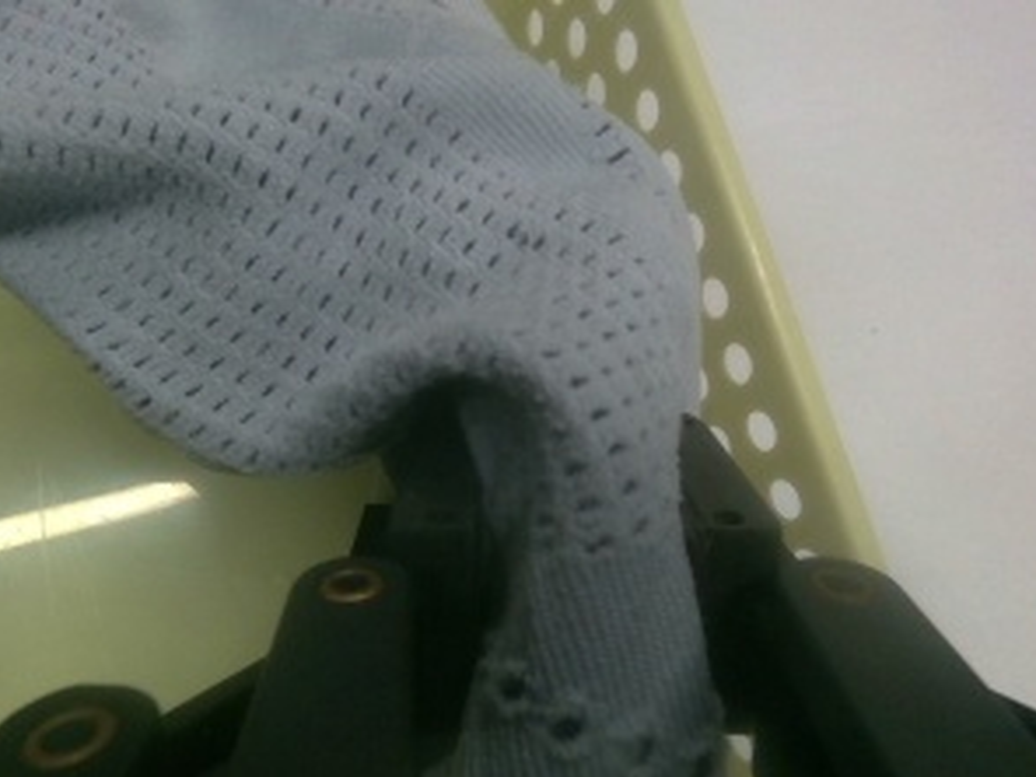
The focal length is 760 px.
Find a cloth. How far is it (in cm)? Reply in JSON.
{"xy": [579, 509], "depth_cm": 8.0}
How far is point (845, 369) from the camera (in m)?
0.26
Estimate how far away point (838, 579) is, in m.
0.07
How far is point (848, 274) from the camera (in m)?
0.26
